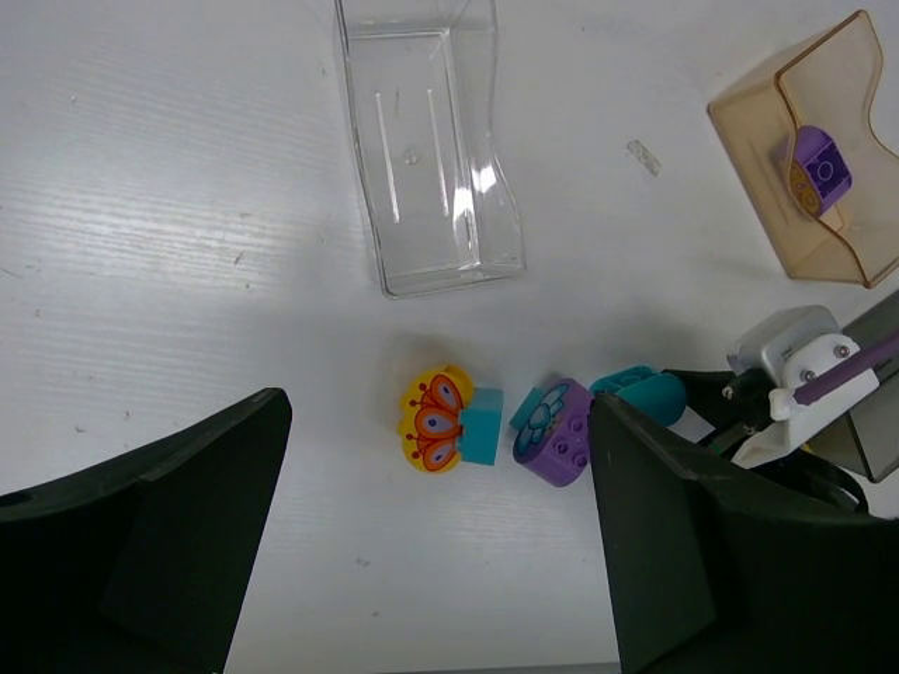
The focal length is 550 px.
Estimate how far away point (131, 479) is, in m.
0.086
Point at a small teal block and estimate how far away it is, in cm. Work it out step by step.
Pixel: (482, 427)
Edge pixels: (461, 423), (500, 428)
Apparent size = sqrt((500 - 461)**2 + (428 - 423)**2) = 39 px
Actual size ~ 2.2 cm
Depth = focal length * actual size / apparent size = 550 * 2.2 / 39 = 31.0 cm
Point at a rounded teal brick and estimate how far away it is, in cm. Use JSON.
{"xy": [639, 389], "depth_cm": 36.0}
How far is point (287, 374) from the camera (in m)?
0.338
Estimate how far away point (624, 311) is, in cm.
39.3
